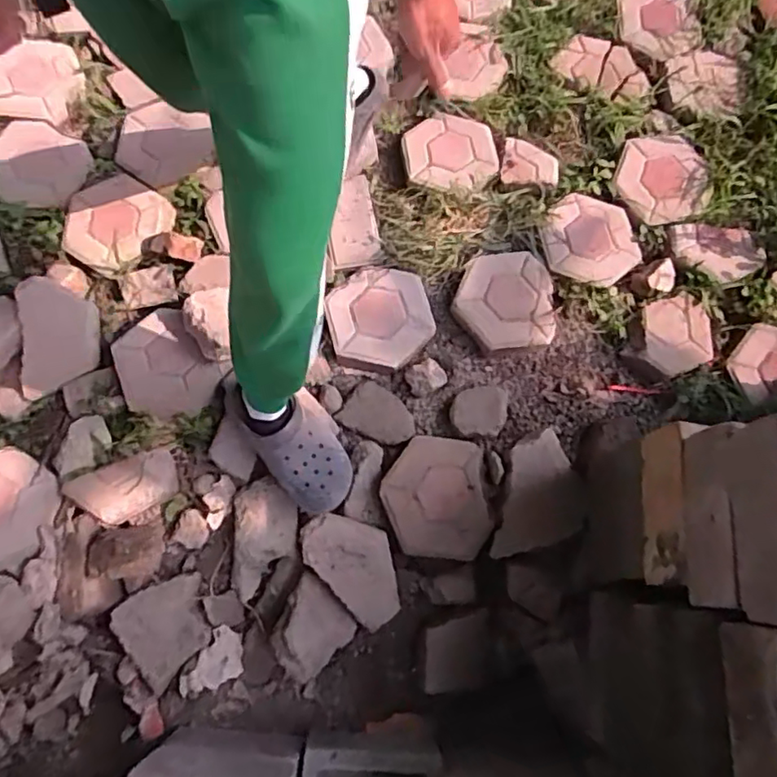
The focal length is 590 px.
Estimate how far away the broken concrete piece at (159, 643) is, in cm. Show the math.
Opposite edges: (113, 634), (200, 576)
Actual size ≈ 17.3 cm
Size in the image = √((200 - 113)² + (634 - 576)²) = 105 px
Distance = focal length · actual size / size in the image = 590 · 17.3 / 105 = 97.2 cm
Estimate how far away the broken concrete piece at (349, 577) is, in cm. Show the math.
Opposite edges: (313, 519), (397, 613)
Actual size ≈ 21.0 cm
Size in the image = √((397 - 313)² + (613 - 519)²) = 126 px
Distance = focal length · actual size / size in the image = 590 · 21.0 / 126 = 98.3 cm
